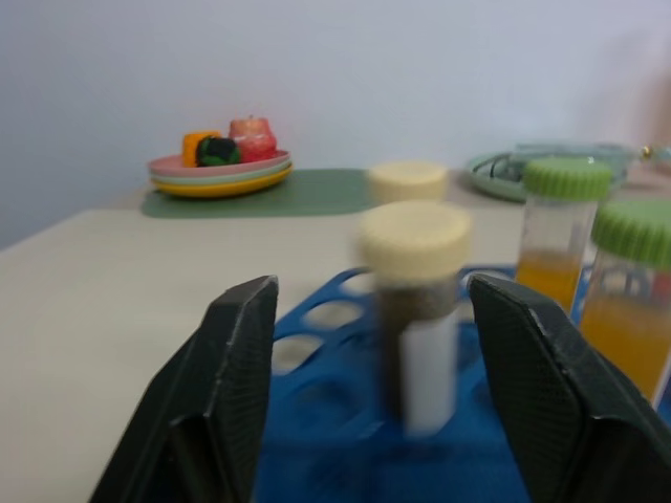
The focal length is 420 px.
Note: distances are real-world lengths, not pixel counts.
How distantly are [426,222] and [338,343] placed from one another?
0.261 ft

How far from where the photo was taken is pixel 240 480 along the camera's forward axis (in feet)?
0.223

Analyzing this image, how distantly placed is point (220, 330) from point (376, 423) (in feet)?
0.256

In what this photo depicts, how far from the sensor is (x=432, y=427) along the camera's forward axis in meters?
0.125

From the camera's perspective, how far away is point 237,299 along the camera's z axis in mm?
82

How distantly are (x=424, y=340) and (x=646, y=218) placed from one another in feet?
0.240

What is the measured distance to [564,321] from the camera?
7.2 centimetres

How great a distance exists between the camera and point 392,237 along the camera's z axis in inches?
4.17

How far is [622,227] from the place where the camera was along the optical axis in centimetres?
11.8

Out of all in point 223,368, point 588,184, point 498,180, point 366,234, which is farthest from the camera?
point 498,180

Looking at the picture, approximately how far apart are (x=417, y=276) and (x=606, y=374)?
49 millimetres

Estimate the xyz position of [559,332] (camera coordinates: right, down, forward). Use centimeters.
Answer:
(3.7, 1.3, 6.9)

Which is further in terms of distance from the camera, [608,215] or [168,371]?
[608,215]

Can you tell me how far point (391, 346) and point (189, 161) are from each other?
556 mm

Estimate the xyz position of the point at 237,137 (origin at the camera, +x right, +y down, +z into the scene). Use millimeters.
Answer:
(-143, -168, 602)

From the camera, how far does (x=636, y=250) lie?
116 millimetres

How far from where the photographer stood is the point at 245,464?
0.070m

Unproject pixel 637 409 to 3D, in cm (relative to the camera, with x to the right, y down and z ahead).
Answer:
(4.3, 2.2, 5.8)

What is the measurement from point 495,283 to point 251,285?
5.7cm

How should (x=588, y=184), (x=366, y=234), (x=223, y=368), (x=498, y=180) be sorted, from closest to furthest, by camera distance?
1. (x=223, y=368)
2. (x=366, y=234)
3. (x=588, y=184)
4. (x=498, y=180)

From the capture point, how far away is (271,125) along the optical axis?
2.137ft

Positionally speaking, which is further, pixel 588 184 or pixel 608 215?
pixel 588 184

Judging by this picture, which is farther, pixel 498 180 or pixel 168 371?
pixel 498 180
